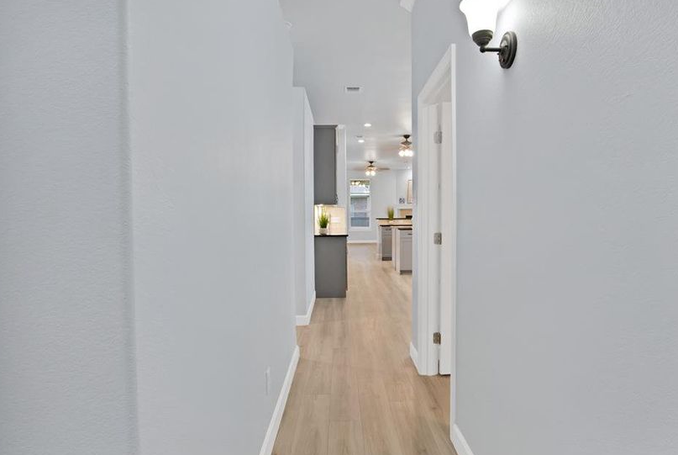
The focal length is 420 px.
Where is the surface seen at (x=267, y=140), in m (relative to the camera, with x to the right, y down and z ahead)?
(-0.37, -0.46, 2.19)

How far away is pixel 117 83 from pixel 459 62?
66.1 inches

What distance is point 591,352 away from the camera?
1013 millimetres

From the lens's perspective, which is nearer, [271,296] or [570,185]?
[570,185]

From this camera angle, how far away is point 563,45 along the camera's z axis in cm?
110

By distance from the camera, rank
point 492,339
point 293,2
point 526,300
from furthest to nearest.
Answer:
point 293,2 > point 492,339 > point 526,300

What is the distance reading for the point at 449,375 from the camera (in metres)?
3.15

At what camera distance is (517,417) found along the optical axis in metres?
1.43

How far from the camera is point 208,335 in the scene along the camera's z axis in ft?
4.14

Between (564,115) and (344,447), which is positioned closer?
(564,115)

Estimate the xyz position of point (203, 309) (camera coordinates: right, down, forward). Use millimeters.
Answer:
(-388, 236, 1220)

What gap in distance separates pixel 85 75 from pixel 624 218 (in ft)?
3.67

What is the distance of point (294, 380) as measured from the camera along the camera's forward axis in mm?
3093

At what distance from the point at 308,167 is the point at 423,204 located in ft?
7.00

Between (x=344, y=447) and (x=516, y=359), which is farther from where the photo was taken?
(x=344, y=447)

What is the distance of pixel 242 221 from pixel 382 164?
1220 centimetres

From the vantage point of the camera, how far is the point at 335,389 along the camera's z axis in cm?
293

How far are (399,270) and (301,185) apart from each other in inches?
165

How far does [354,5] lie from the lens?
319 cm

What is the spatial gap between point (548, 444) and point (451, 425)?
1.10 metres

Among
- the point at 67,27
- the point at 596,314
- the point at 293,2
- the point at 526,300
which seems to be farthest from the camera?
the point at 293,2

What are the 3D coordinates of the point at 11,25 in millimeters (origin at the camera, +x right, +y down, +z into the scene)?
(-606, -374, 788)

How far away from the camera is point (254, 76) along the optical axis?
1.87m
